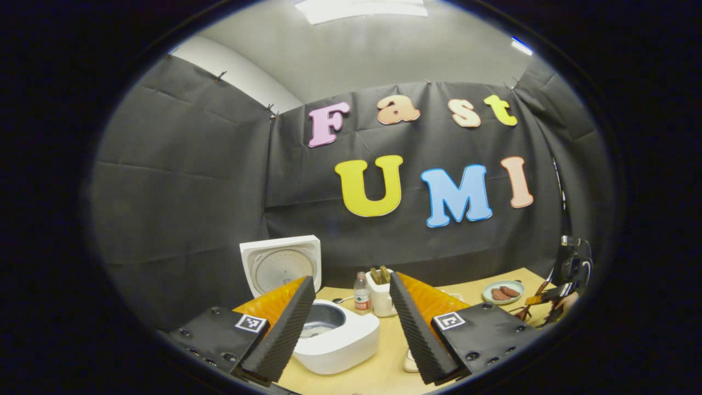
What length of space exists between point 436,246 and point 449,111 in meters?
0.93

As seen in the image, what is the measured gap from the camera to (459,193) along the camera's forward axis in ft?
2.58

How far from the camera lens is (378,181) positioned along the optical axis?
93.4cm

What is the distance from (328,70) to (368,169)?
2403mm

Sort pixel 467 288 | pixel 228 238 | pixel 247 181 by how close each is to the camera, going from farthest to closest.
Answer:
pixel 247 181
pixel 228 238
pixel 467 288

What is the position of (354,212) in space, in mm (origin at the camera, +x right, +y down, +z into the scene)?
(12, 71, 941)

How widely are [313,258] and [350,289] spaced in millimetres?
488

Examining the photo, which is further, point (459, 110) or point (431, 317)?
point (459, 110)

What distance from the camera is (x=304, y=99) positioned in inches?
110.30

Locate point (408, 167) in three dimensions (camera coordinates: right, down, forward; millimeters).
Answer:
(304, -205, 893)

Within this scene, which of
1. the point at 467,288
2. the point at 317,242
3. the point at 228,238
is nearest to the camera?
the point at 317,242

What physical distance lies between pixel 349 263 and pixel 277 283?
484 millimetres

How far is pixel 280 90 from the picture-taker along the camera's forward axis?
89.73 inches

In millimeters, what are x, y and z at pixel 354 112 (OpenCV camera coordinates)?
(15, -686, 1060)

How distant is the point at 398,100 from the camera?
3.153 feet

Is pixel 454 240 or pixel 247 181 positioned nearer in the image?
pixel 454 240

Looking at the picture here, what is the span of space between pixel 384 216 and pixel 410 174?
29.3 centimetres

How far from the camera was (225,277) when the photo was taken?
2.195 feet

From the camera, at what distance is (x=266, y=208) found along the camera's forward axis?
3.683ft

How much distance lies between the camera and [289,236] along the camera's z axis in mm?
1035

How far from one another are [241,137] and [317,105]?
64.2 cm

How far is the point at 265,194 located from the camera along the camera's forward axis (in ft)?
3.79

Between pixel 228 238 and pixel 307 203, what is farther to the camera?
pixel 307 203
